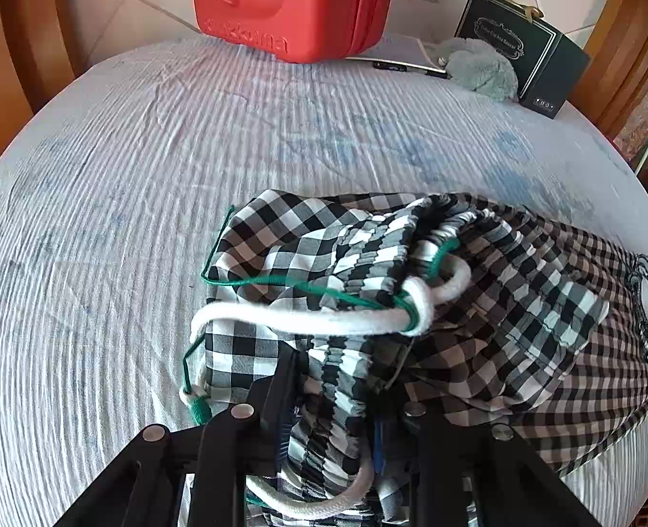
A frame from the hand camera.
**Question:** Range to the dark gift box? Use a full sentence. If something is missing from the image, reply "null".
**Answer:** The z-distance from the camera to the dark gift box is 34.9 centimetres.

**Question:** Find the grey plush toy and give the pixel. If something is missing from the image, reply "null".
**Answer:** (x=481, y=69)

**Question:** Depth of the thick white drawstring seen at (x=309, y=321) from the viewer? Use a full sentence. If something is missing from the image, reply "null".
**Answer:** The thick white drawstring seen at (x=309, y=321) is at a depth of 8.8 centimetres.

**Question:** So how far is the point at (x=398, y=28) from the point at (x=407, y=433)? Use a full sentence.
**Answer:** A string stretched from the point at (x=398, y=28) to the point at (x=407, y=433) would measure 84.7 centimetres.

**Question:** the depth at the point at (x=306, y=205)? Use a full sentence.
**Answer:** The camera sees the point at (x=306, y=205) at a depth of 17.3 centimetres.

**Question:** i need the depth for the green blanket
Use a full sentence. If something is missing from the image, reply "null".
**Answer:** null

